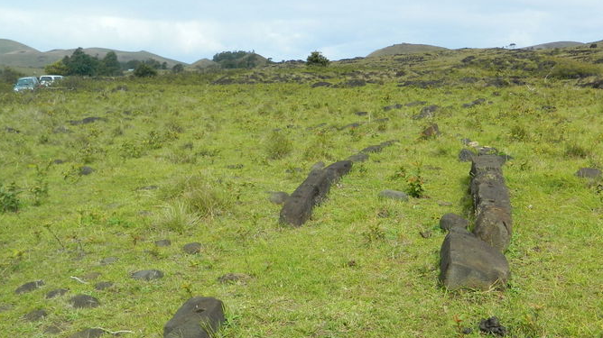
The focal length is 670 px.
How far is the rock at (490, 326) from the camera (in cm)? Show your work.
Edges: (478, 323), (506, 330)
Real size ≈ 16.8 cm
Size in the image = √((506 − 478)² + (330 − 323)²) = 29 px
Depth = focal length × real size ÷ size in the image = 670 × 16.8 ÷ 29 = 388.1 cm
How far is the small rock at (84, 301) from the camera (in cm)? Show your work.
Edges: (69, 301), (98, 301)
Real size ≈ 19.3 cm
Size in the image = 98 − 69 = 29 px
Depth = focal length × real size ÷ size in the image = 670 × 19.3 ÷ 29 = 445.9 cm
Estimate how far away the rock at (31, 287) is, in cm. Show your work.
Edges: (14, 292), (43, 282)
Real size ≈ 20.8 cm
Size in the image = √((43 − 14)² + (292 − 282)²) = 31 px
Depth = focal length × real size ÷ size in the image = 670 × 20.8 ÷ 31 = 449.5 cm
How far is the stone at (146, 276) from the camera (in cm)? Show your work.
Edges: (130, 276), (163, 273)
Real size ≈ 23.5 cm
Size in the image = √((163 − 130)² + (276 − 273)²) = 33 px
Depth = focal length × real size ÷ size in the image = 670 × 23.5 ÷ 33 = 477.1 cm
